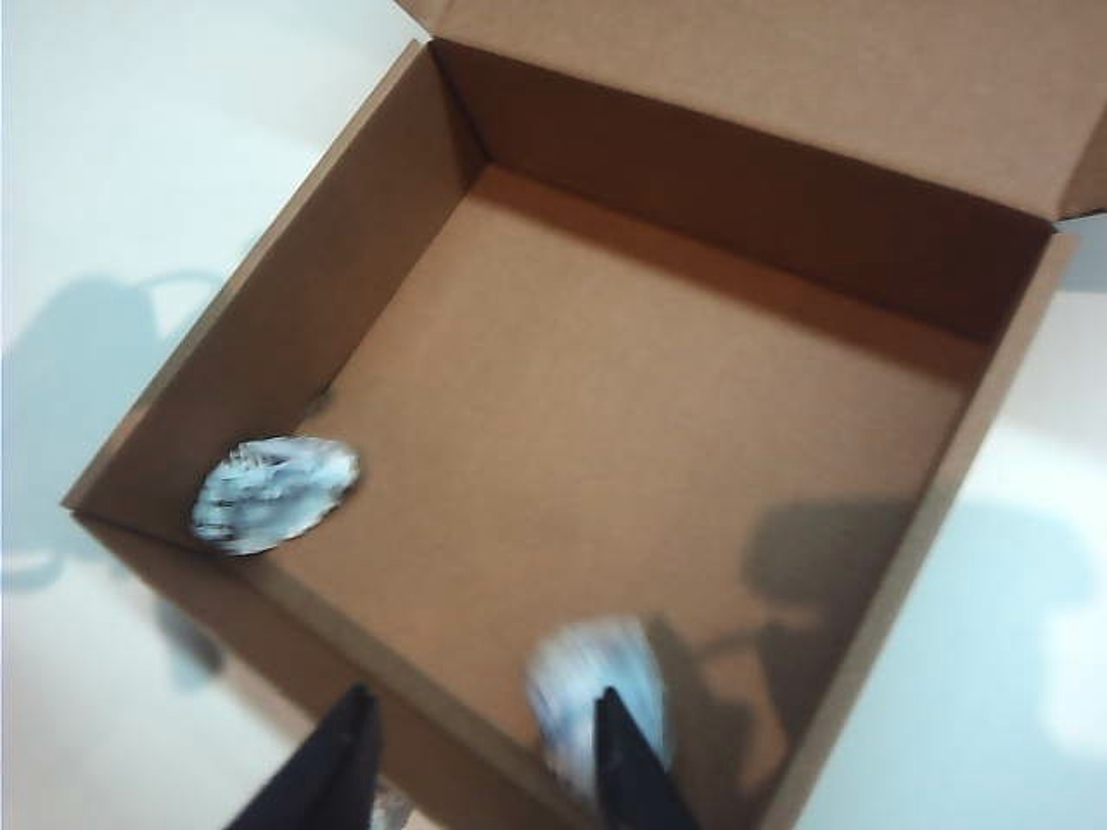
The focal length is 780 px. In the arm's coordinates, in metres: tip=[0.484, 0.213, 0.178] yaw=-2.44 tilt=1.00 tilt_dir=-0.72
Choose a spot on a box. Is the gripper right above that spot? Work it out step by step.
Box: pixel (658, 398)
Where the gripper would land: (648, 754)
Offset right in the image: about 0.006 m
Offset up in the image: about 0.106 m
Image right, in the arm's axes = (cos(yaw), sin(yaw)) = (cos(-2.44), sin(-2.44)) = (-0.764, -0.645)
Image up, in the arm's axes = (-sin(yaw), cos(yaw)) = (0.645, -0.764)
Move = offset right * image right + offset up * image up = 0.006 * (-0.764, -0.645) + 0.106 * (0.645, -0.764) = (0.064, -0.085) m
Goal = tip + move = (0.484, 0.213) + (0.064, -0.085) = (0.548, 0.128) m
Distance to move = sqrt(0.064^2 + (-0.085)^2) = 0.106 m
Lined up (within 0.02 m)? 0.106 >= 0.02, so no
